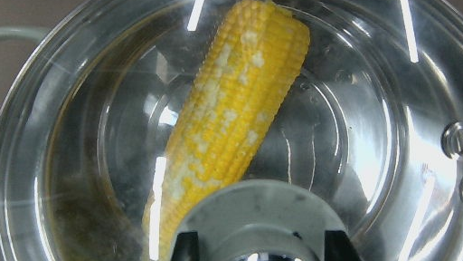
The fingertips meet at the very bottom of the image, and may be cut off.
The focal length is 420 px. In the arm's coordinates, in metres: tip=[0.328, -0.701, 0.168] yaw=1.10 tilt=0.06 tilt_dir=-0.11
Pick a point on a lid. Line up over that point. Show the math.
Lid: pixel (393, 124)
Spot straight below the gripper: (261, 257)
Offset right in the picture ≈ 0.091 m
Offset up in the picture ≈ 0.028 m
Picture right, in the arm's axes = (cos(yaw), sin(yaw)) = (cos(1.10), sin(1.10)) = (0.454, 0.891)
Picture up, in the arm's axes = (-sin(yaw), cos(yaw)) = (-0.891, 0.454)
Move = offset right * picture right + offset up * picture up = 0.091 * (0.454, 0.891) + 0.028 * (-0.891, 0.454) = (0.016, 0.094) m
Goal = tip + move = (0.328, -0.701) + (0.016, 0.094) = (0.344, -0.607) m
Length of the move = sqrt(0.016^2 + 0.094^2) = 0.095 m
Lined up already (within 0.02 m)? 0.095 >= 0.02, so no
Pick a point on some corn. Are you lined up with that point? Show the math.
Corn: pixel (252, 63)
Spot straight below the gripper: (261, 257)
Offset right in the picture ≈ 0.002 m
Offset up in the picture ≈ 0.069 m
Picture right, in the arm's axes = (cos(yaw), sin(yaw)) = (cos(1.10), sin(1.10)) = (0.454, 0.891)
Picture up, in the arm's axes = (-sin(yaw), cos(yaw)) = (-0.891, 0.454)
Move = offset right * picture right + offset up * picture up = 0.002 * (0.454, 0.891) + 0.069 * (-0.891, 0.454) = (-0.061, 0.033) m
Goal = tip + move = (0.328, -0.701) + (-0.061, 0.033) = (0.267, -0.668) m
Length of the move = sqrt((-0.061)^2 + 0.033^2) = 0.069 m
Lined up (within 0.02 m)? 0.069 >= 0.02, so no
